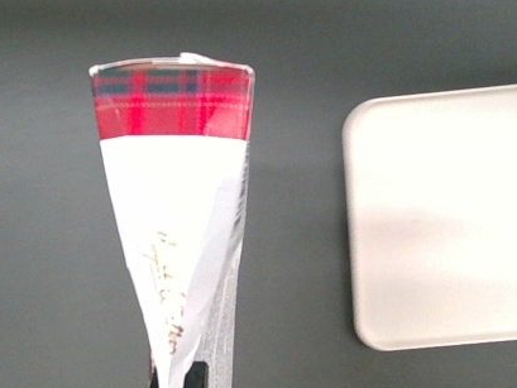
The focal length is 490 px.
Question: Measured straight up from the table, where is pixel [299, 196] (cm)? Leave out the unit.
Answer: 0.0

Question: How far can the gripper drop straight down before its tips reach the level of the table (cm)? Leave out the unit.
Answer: 35.6

